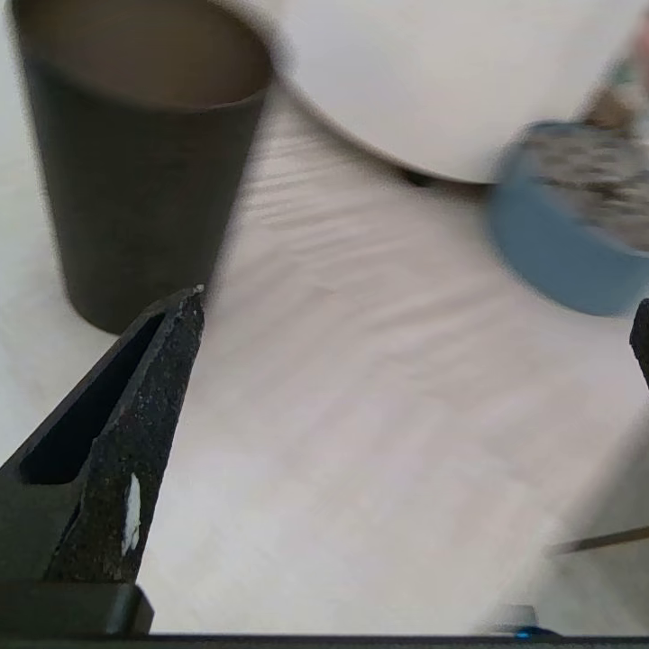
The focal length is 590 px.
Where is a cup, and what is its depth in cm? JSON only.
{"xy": [135, 170], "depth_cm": 17.9}
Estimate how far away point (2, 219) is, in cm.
26.0
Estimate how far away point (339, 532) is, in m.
0.218
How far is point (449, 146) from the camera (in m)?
0.340
